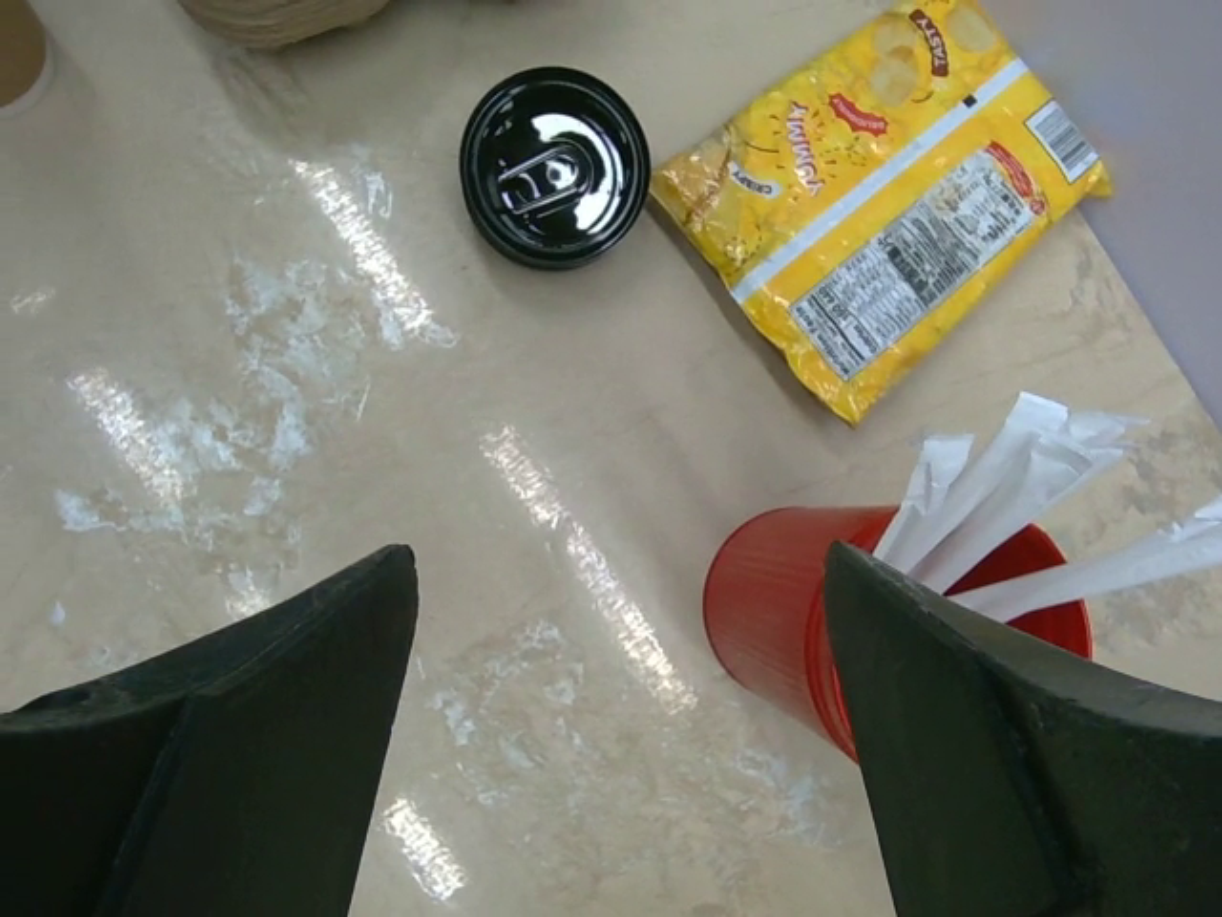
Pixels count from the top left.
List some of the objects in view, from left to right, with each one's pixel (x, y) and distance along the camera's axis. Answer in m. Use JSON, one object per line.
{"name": "black can", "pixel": [554, 165], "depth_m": 0.361}
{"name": "red plastic cup", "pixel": [764, 612], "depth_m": 0.320}
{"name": "yellow chip bag", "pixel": [860, 207], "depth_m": 0.403}

